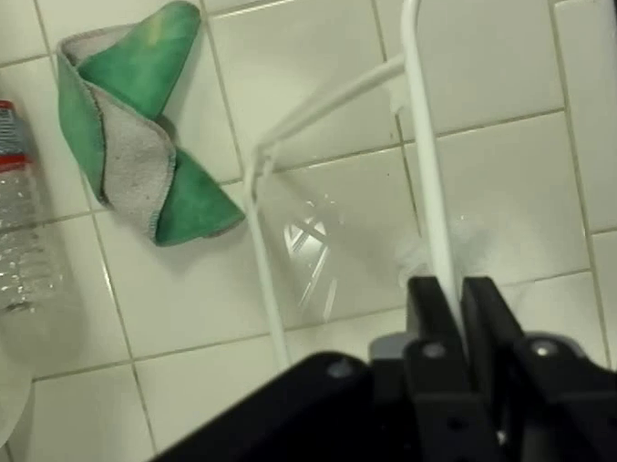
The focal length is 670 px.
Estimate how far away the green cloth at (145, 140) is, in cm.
45.3
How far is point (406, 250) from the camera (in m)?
0.47
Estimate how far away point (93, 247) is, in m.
0.48
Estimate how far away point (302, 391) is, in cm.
11.3
